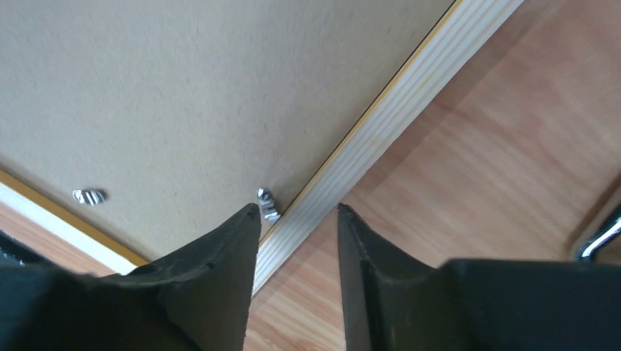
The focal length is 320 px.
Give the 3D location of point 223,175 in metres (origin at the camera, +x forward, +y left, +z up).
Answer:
(0.165, 0.044, -0.001)

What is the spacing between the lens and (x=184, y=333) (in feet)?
0.217

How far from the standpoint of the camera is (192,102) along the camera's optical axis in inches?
5.91

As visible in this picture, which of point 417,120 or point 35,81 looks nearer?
point 417,120

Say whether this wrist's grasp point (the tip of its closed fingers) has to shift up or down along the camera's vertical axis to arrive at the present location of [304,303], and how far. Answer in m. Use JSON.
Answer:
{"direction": "down", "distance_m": 0.065}

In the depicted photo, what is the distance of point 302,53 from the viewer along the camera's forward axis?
0.428 ft

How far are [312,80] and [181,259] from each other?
0.292 ft

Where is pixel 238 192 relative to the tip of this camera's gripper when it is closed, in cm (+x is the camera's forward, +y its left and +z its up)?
(1.9, 3.1, 0.8)

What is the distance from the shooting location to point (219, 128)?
0.503 ft

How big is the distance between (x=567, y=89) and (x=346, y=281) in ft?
0.375

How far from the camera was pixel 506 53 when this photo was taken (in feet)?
0.394

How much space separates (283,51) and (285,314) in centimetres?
16.5

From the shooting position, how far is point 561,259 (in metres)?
0.154

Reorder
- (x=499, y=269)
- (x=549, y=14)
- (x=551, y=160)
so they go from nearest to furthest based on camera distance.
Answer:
(x=499, y=269)
(x=549, y=14)
(x=551, y=160)

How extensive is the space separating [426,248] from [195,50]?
0.150 meters

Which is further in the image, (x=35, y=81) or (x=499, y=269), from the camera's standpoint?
(x=35, y=81)

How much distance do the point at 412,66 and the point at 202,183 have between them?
11.8 centimetres

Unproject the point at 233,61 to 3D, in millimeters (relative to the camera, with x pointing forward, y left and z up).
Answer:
(138, 33, 50)

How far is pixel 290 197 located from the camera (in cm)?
16.3

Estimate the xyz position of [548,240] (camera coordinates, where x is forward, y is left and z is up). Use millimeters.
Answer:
(151, -117, -32)

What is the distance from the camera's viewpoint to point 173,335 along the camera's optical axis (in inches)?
2.50

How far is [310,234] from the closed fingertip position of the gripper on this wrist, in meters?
0.033

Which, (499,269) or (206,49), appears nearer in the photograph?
(499,269)

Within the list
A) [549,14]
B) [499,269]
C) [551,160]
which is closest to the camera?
[499,269]

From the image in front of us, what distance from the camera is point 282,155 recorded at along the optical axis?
153 mm

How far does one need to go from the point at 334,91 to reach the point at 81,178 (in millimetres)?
156

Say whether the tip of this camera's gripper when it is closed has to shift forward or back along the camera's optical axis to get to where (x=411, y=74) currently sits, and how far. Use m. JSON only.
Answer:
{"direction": "back", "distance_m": 0.031}
